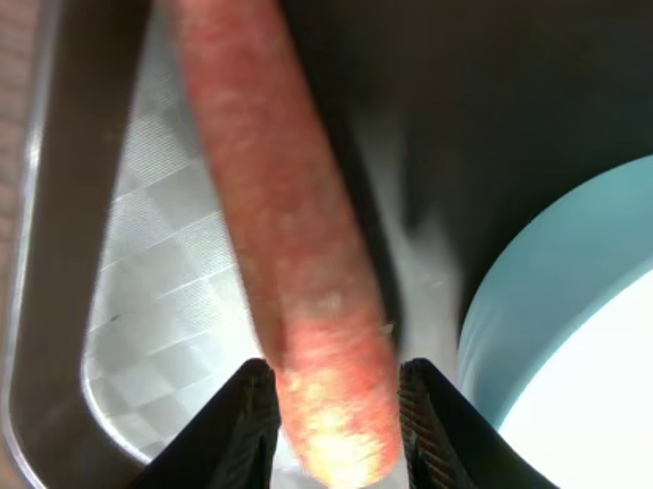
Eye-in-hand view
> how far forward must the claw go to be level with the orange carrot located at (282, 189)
~0.9cm
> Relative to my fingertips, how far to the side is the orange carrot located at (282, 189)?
0.8cm left
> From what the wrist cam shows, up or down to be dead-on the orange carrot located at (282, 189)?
up
